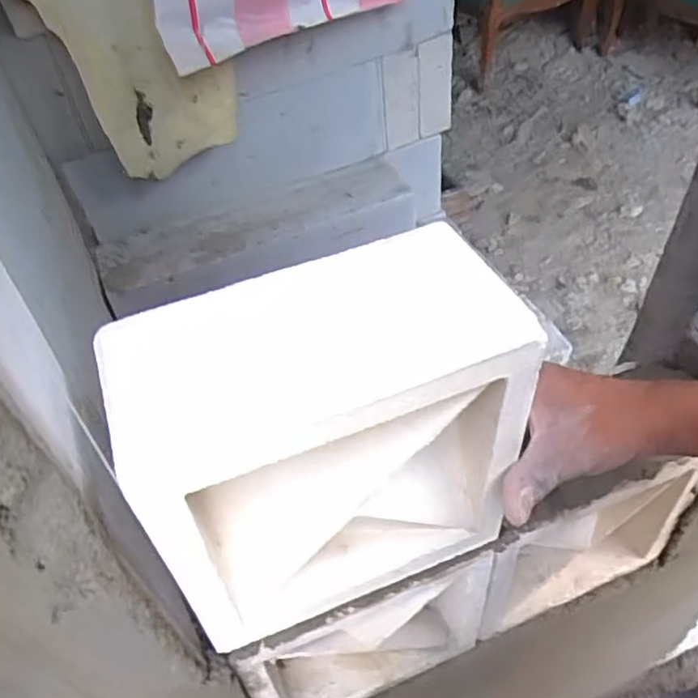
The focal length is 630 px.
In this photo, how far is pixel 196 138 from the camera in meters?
1.054

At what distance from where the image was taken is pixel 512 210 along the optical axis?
7.127 feet

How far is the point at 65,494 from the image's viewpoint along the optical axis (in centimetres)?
24.0

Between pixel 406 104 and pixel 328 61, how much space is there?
0.722 feet

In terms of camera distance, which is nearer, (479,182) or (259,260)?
(259,260)

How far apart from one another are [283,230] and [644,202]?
1.512 metres

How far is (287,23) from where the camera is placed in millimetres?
988

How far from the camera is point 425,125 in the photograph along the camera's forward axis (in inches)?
51.08

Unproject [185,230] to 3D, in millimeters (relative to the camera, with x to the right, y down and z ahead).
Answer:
(-307, -223, 1173)

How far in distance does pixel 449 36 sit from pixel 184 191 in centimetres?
57.1

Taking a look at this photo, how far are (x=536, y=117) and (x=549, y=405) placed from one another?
2516mm

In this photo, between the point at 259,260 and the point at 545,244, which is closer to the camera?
the point at 259,260

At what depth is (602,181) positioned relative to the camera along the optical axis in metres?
2.243

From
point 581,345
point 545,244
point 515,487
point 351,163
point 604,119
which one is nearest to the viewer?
point 515,487

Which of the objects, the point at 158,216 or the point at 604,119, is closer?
the point at 158,216

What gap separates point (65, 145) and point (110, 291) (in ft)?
0.809

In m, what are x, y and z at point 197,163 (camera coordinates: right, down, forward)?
(-0.270, -0.332, 1.115)

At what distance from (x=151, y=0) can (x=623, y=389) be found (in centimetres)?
85.4

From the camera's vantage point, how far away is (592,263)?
196.1 centimetres

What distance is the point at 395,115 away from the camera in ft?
4.087

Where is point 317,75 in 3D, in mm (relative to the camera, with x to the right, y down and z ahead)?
(-55, -476, 1097)

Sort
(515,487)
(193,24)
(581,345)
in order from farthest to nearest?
(581,345) → (193,24) → (515,487)

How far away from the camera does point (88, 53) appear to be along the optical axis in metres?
0.920
